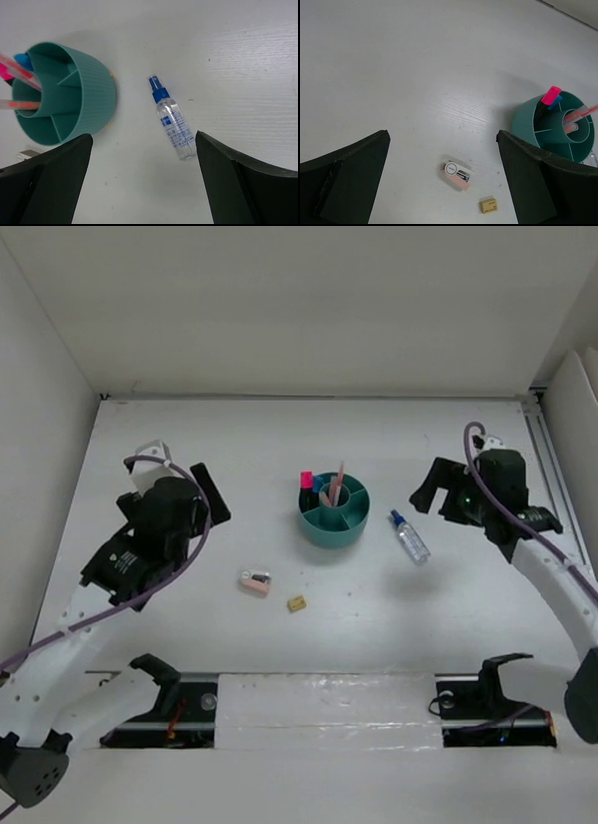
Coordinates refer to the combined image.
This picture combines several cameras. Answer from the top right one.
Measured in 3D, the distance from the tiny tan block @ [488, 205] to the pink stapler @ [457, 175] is 9.6 cm.
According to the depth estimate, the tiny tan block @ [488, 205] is 37.2 cm from the camera.
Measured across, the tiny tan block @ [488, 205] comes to 3.6 cm.
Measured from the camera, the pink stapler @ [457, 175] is 35.2 cm away.
